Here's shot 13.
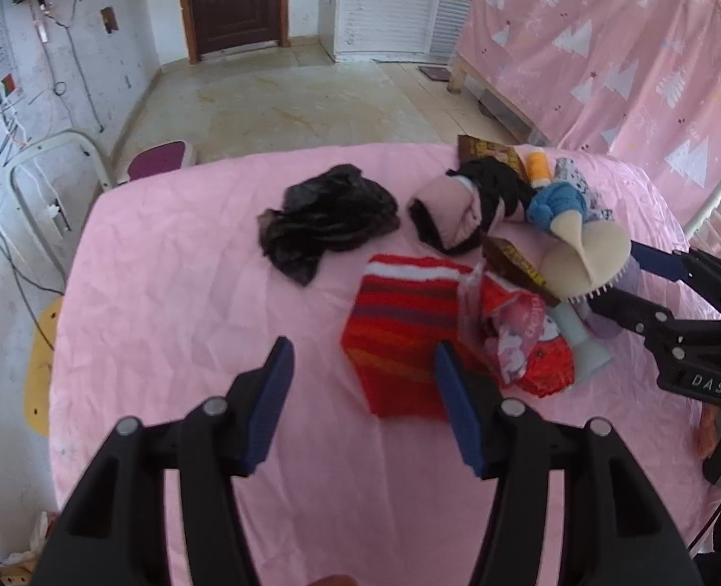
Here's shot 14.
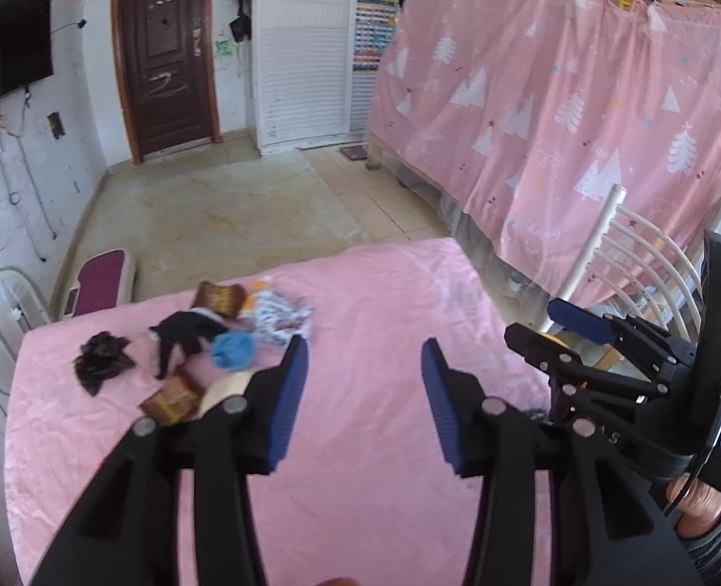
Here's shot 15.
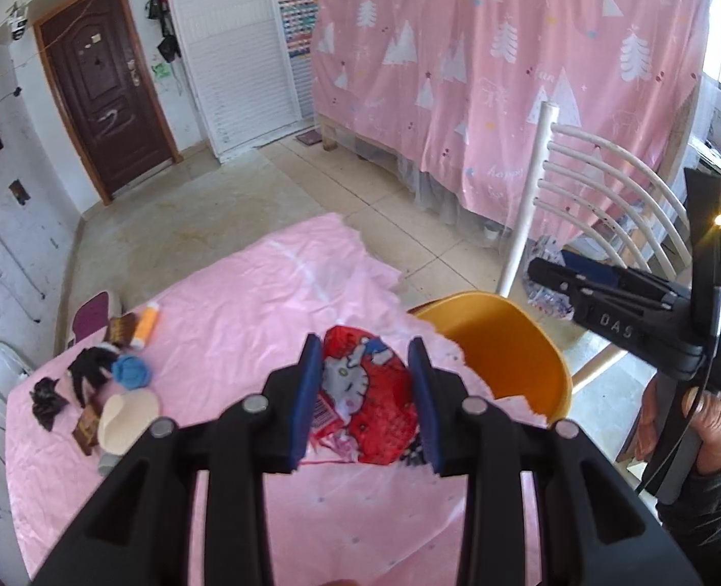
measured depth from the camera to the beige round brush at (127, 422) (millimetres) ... 194
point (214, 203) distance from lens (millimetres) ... 1795
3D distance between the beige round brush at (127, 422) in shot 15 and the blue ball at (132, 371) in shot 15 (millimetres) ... 53
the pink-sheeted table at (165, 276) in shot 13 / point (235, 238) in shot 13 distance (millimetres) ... 46
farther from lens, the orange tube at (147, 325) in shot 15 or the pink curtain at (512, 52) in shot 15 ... pink curtain
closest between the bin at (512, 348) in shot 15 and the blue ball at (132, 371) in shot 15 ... blue ball
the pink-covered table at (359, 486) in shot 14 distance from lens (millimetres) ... 192
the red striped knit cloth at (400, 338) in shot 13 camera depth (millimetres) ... 118
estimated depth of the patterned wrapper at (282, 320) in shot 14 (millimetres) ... 265
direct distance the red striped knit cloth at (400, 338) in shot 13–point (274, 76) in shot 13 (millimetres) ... 2252
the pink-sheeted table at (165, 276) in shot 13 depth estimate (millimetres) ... 146
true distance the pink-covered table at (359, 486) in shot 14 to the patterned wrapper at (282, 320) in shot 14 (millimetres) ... 149
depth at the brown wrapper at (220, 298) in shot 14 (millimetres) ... 284
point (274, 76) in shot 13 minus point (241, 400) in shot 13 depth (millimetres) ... 1629
